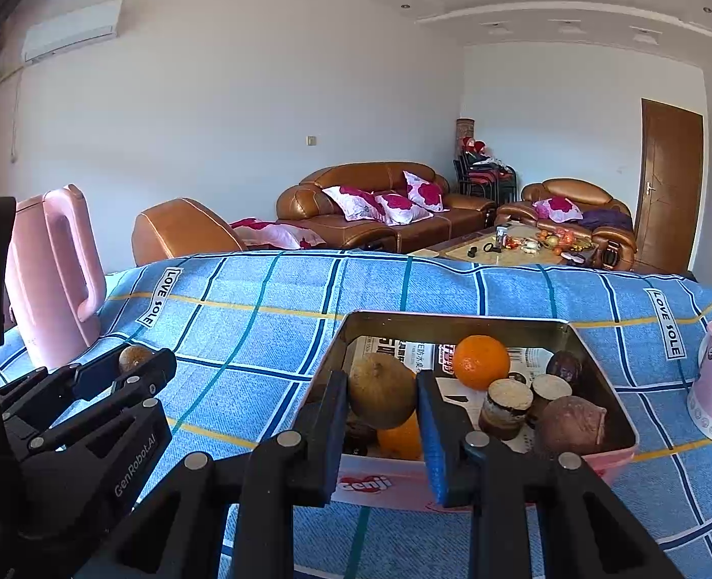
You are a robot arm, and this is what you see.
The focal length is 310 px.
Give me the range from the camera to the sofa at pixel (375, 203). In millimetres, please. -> 2361 mm
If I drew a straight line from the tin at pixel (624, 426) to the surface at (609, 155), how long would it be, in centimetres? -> 418.7 cm
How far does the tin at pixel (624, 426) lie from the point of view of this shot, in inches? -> 4.7 in
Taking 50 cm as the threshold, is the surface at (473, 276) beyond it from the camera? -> No
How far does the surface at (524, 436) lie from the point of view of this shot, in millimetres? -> 177 mm
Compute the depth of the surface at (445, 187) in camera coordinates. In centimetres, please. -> 341.2 cm
